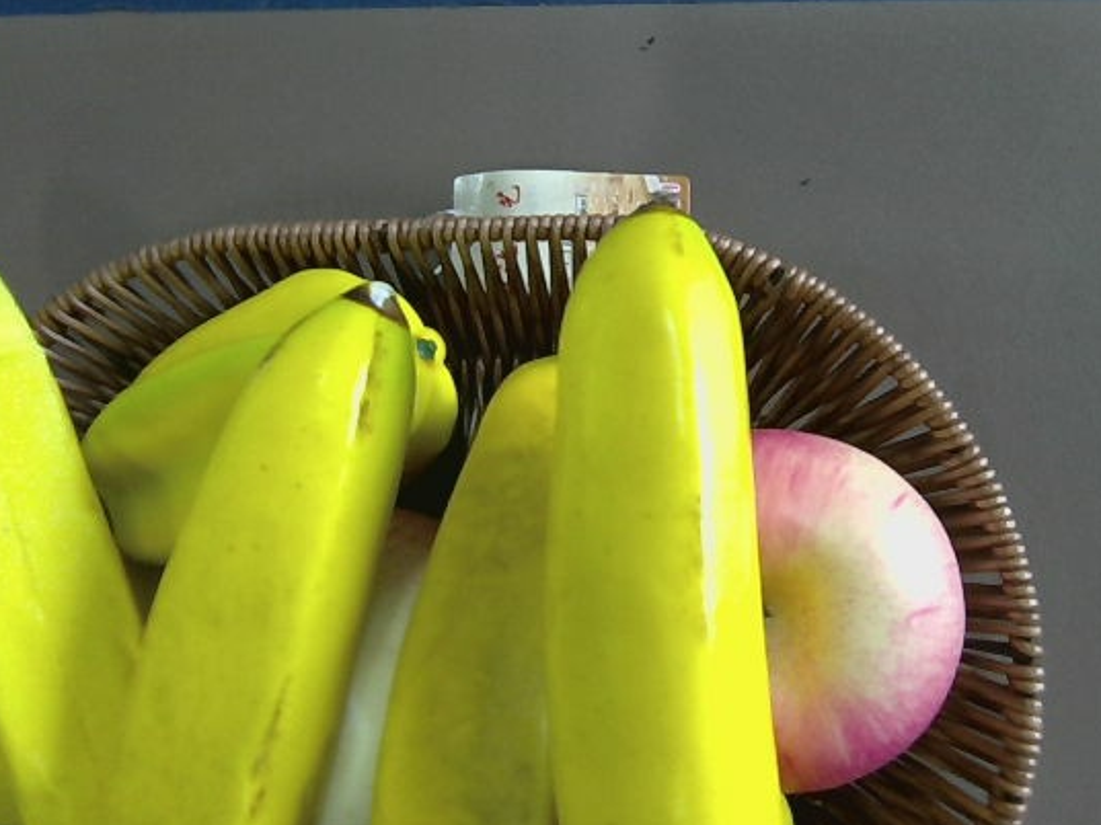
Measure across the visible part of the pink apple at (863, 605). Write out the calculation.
Physical size ≈ 6.7 cm
Opposite edges: (851, 447), (877, 766)
Size in the image = √((877 − 851)² + (766 − 447)²) = 320 px
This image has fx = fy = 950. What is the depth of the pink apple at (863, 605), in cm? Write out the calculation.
Distance = focal length × physical size ÷ size in the image = 950 × 6.7 ÷ 320 = 19.9 cm
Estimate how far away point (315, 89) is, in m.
0.308
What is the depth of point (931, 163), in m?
0.276
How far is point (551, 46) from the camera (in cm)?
29.6
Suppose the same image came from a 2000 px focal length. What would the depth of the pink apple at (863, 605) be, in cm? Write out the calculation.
Distance = focal length × physical size ÷ size in the image = 2000 × 6.7 ÷ 320 = 41.9 cm
